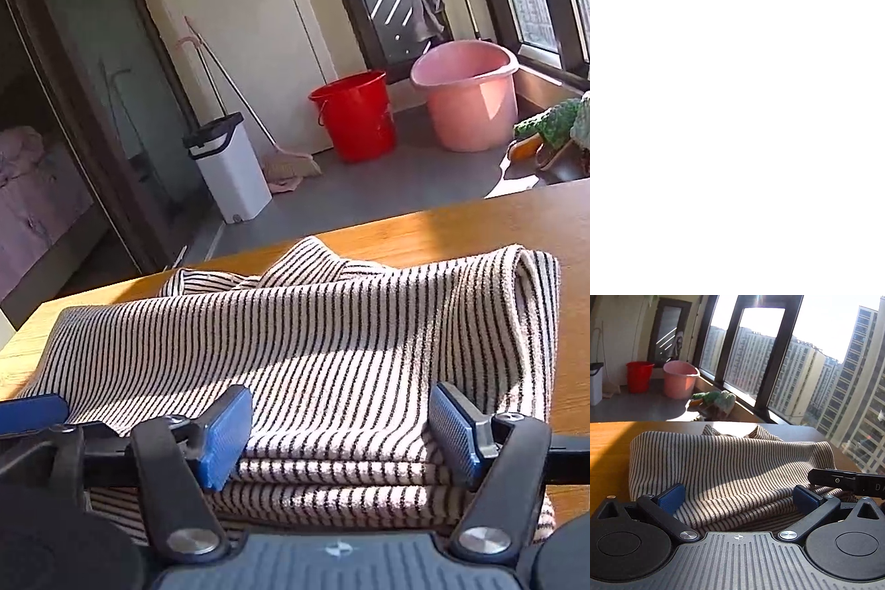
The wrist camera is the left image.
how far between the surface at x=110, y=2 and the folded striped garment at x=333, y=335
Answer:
231 centimetres
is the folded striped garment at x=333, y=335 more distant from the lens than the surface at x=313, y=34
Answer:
no
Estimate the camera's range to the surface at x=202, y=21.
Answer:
198 centimetres
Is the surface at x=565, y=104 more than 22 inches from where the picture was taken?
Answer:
yes
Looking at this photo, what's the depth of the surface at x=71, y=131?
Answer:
137 centimetres
